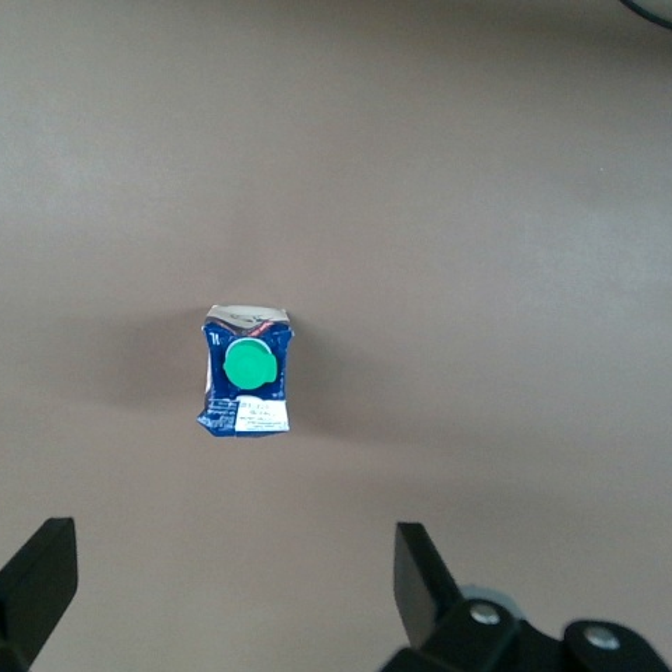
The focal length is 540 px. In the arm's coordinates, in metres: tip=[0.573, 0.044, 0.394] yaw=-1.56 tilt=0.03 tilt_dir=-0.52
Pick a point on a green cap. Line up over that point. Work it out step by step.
Green cap: at (249, 364)
Spot straight below the gripper: (253, 401)
Offset right in the picture ≈ -0.002 m
Offset up in the picture ≈ 0.025 m
Picture right, in the arm's axes = (cos(yaw), sin(yaw)) = (cos(-1.56), sin(-1.56)) = (0.011, -1.000)
Picture up, in the arm's axes = (-sin(yaw), cos(yaw)) = (1.000, 0.011)
Move = offset right · picture right + offset up · picture up = -0.002 · (0.011, -1.000) + 0.025 · (1.000, 0.011) = (0.025, 0.002) m
New position = tip + move = (0.573, 0.044) + (0.025, 0.002) = (0.598, 0.046) m
Length of the move = √(0.025² + 0.002²) = 0.025 m
Lined up already (within 0.02 m)? 0.025 ≥ 0.02, so no
